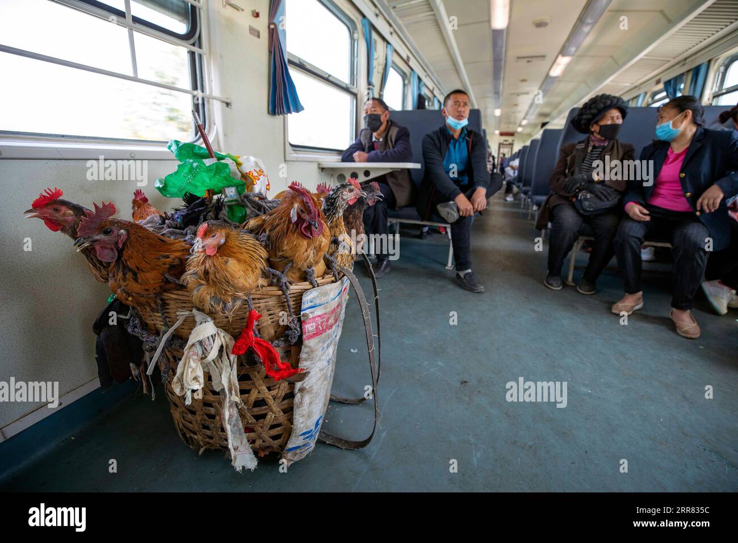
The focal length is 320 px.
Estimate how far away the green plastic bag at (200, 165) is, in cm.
126.9
